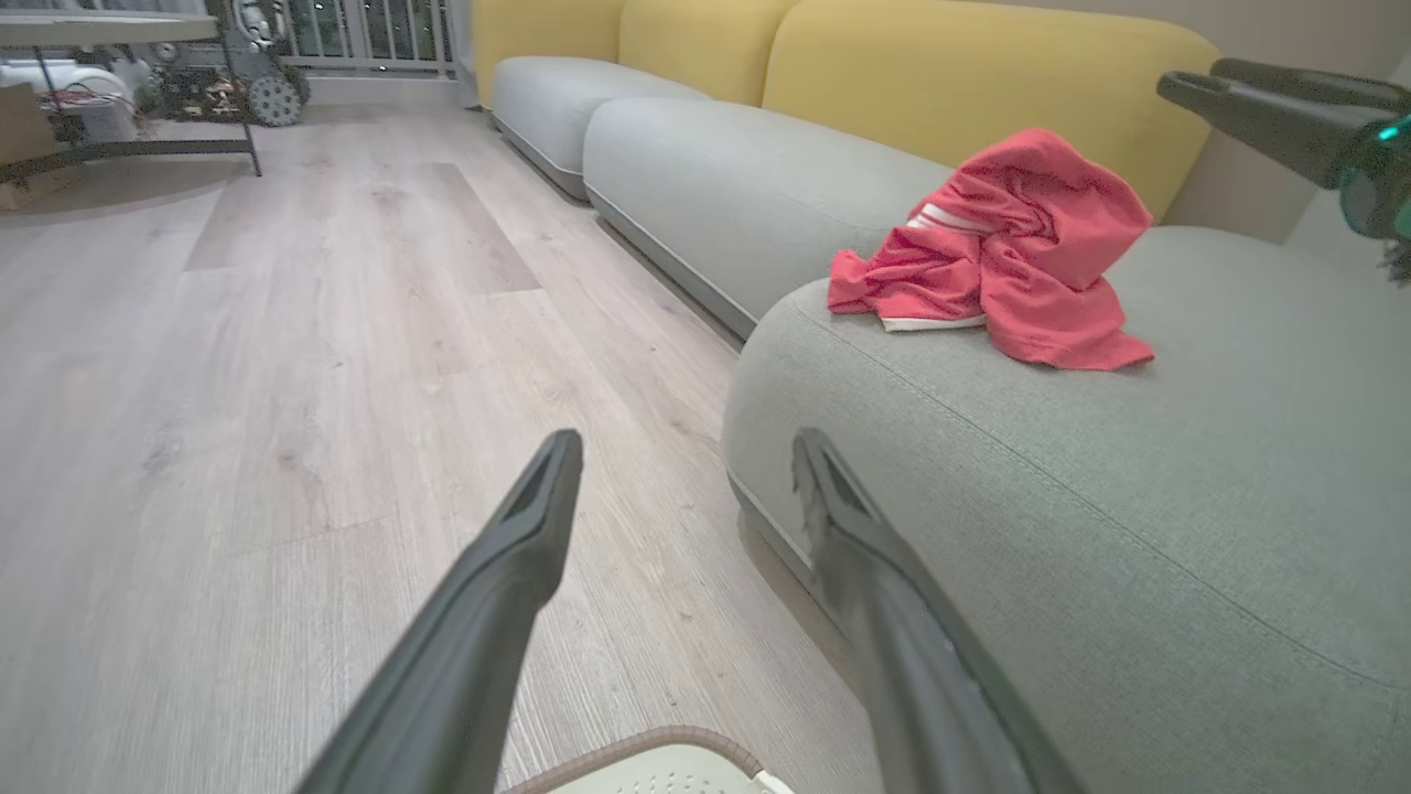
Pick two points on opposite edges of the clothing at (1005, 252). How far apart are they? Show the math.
Real size ≈ 16.9 cm
Endpoints: (987, 330), (1034, 129)
Size in the image = √((1034 − 987)² + (330 − 129)²) = 206 px
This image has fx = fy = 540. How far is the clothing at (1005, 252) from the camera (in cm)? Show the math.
Depth = focal length × real size ÷ size in the image = 540 × 16.9 ÷ 206 = 44.3 cm
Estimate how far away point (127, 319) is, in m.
0.984
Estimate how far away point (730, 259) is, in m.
1.042
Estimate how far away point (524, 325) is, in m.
1.126
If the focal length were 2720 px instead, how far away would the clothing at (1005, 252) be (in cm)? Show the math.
Depth = focal length × real size ÷ size in the image = 2720 × 16.9 ÷ 206 = 223.1 cm
